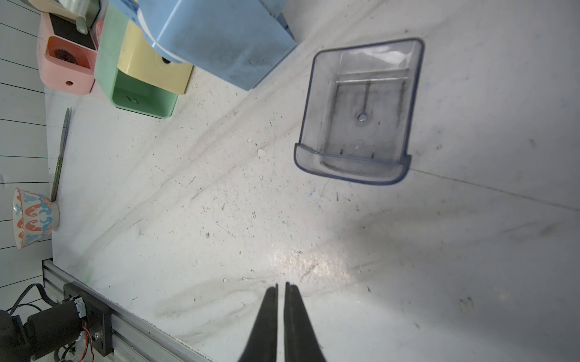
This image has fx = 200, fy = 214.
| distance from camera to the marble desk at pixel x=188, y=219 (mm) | 211 |
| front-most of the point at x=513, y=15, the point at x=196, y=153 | point at x=513, y=15 |
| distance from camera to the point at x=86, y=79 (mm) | 315 |
